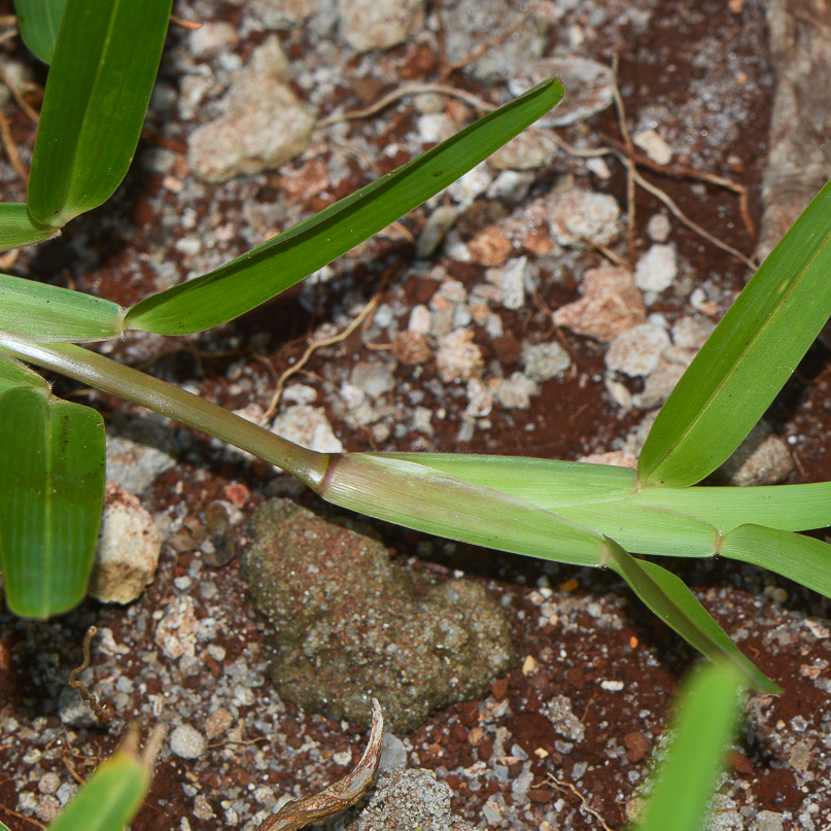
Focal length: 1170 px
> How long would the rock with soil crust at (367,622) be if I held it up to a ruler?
0.027 m.
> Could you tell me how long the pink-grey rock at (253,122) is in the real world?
0.016 m.
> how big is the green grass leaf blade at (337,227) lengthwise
0.043 m.
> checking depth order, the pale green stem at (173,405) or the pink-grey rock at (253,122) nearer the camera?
The pale green stem.
